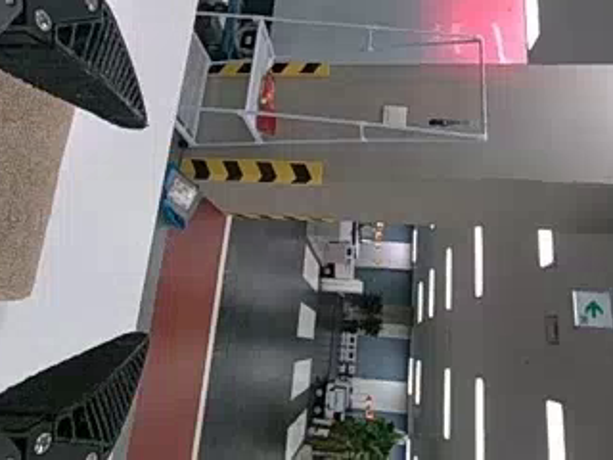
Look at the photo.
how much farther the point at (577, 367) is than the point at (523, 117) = 1.1 m.
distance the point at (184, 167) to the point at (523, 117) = 1.8 m.
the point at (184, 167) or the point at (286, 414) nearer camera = The point at (184, 167).
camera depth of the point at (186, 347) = 2.8 m.
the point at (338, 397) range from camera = 9.0 m.
